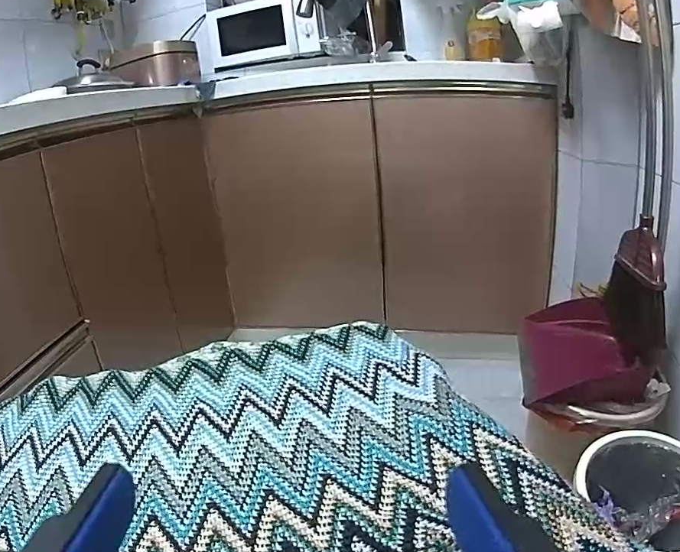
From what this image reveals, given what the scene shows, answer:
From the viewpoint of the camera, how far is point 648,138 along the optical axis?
0.602 meters

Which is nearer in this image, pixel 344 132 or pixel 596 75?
pixel 596 75

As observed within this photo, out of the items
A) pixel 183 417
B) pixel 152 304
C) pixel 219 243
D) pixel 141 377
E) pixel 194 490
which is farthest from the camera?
pixel 219 243

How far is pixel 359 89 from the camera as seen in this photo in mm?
1097

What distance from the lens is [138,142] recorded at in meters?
0.898

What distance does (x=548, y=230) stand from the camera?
1.149m

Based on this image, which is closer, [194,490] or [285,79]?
[194,490]

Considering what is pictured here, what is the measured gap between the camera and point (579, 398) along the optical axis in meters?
0.650

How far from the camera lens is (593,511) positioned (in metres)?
0.259

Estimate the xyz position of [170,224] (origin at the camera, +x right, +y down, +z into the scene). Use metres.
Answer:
(-0.390, -0.127, 1.040)

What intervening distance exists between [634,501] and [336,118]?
1043 mm

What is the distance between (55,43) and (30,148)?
1.023m

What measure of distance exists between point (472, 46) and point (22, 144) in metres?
1.353

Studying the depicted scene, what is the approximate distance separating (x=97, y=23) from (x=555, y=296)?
1.821 metres

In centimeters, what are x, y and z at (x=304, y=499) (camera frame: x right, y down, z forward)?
(-2.3, 15.4, 29.7)

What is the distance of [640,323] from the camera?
24.96 inches

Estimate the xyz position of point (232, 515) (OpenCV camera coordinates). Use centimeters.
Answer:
(-7.1, 16.3, 28.4)

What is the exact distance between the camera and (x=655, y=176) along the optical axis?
2.060ft

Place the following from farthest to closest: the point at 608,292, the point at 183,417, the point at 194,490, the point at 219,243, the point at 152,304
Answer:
the point at 219,243 → the point at 152,304 → the point at 608,292 → the point at 183,417 → the point at 194,490

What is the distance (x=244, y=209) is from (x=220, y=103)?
299mm

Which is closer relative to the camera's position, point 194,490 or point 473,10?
point 194,490

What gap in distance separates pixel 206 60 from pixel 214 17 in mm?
182

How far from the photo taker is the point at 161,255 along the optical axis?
99.4 centimetres
